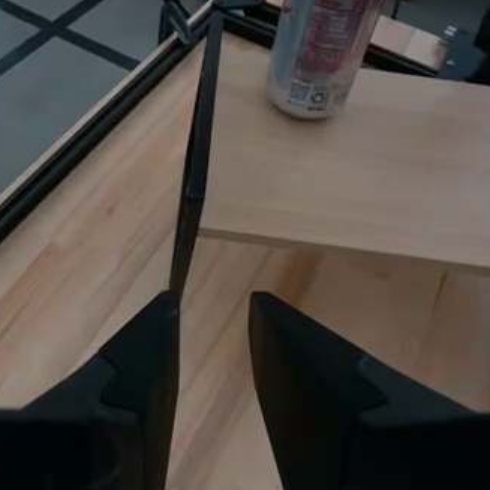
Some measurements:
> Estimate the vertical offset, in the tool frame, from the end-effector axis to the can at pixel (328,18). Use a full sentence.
In the gripper's own frame, the vertical correction needed to align with the can at pixel (328,18) is 3.1 inches up.
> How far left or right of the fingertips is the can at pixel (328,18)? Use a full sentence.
The arm's lateral step to align the jaws with the can at pixel (328,18) is 3.5 inches to the right.
